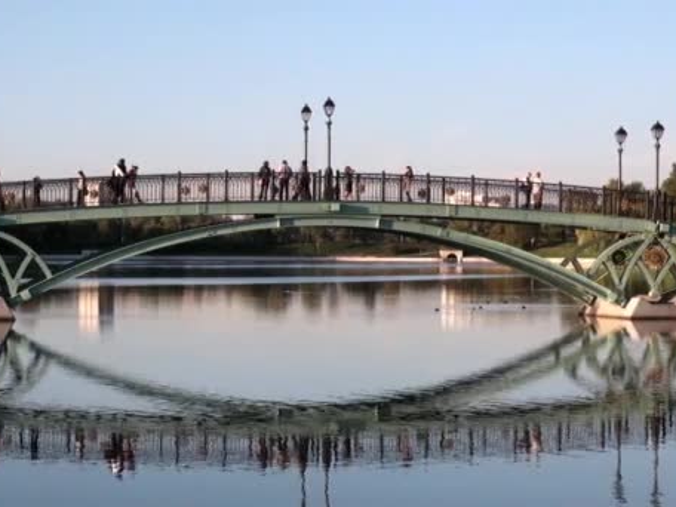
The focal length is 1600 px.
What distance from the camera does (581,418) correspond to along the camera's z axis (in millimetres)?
27992

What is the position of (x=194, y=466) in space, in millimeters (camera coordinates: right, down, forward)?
(-2016, 2998, 22534)

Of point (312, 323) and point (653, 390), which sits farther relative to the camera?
point (312, 323)

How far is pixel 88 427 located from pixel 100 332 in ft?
67.8

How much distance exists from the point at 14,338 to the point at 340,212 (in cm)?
979

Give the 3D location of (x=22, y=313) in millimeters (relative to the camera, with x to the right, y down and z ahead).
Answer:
(-10914, 2080, 55304)

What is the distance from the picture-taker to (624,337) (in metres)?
44.5

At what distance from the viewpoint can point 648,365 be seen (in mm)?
36773

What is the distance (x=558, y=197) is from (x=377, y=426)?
74.7 feet

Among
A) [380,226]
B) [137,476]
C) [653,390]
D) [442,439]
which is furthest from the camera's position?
[380,226]

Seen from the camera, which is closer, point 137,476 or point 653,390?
point 137,476

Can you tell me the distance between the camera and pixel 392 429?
26.5m

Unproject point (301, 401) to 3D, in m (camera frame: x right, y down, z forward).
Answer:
(-0.68, 2.75, 29.82)

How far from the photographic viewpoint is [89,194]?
46205 millimetres

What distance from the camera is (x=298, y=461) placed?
75.1ft

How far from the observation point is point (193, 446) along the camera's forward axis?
80.1 ft

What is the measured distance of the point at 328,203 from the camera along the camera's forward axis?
45408mm

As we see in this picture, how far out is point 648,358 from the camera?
38434 mm

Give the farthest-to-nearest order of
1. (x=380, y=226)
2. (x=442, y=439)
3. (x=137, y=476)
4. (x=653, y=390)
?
(x=380, y=226) → (x=653, y=390) → (x=442, y=439) → (x=137, y=476)

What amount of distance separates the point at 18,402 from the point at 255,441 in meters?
6.54

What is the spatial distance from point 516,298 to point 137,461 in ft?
155

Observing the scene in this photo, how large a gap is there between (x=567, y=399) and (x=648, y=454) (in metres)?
7.35

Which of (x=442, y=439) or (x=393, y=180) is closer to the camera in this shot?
(x=442, y=439)
